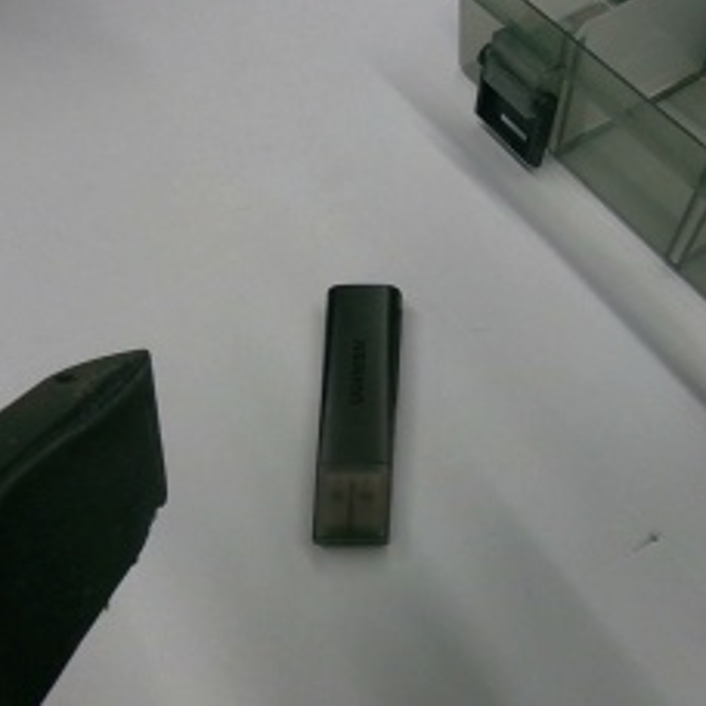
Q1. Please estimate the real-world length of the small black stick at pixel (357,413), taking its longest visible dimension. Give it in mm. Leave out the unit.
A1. 60

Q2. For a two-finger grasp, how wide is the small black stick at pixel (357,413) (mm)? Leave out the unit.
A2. 17

